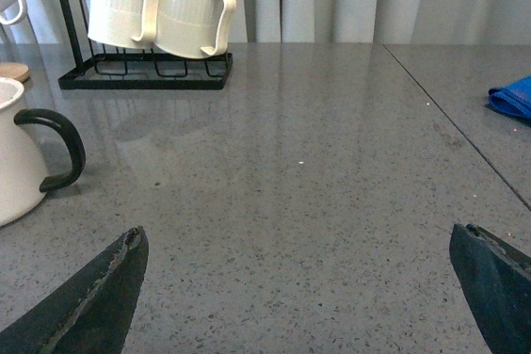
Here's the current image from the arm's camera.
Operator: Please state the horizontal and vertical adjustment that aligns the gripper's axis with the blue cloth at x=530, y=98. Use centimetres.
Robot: right by 28.4 and down by 8.1
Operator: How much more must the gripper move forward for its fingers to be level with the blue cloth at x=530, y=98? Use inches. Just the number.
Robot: 11.7
